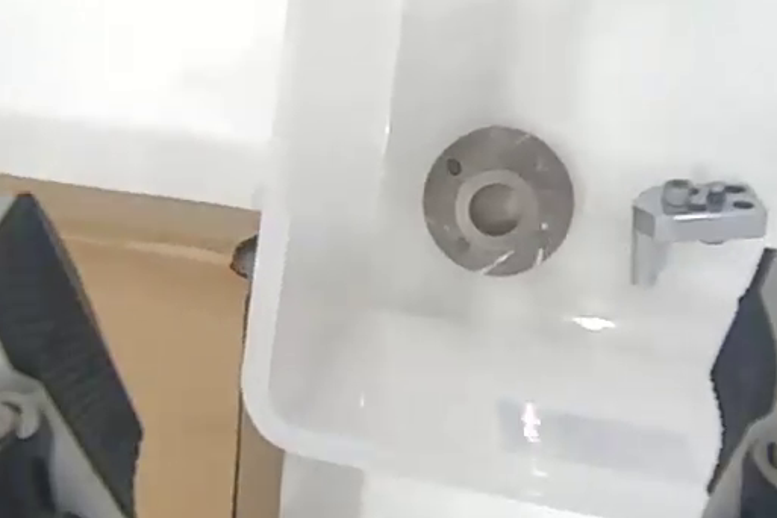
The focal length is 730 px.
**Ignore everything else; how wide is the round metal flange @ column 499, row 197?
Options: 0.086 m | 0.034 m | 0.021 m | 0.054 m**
0.054 m

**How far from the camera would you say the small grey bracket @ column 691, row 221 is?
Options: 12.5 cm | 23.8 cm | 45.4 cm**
23.8 cm

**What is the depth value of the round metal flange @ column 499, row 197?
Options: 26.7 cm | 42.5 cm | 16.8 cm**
26.7 cm

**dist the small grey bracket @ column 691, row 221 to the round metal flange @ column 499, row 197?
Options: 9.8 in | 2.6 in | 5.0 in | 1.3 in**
2.6 in

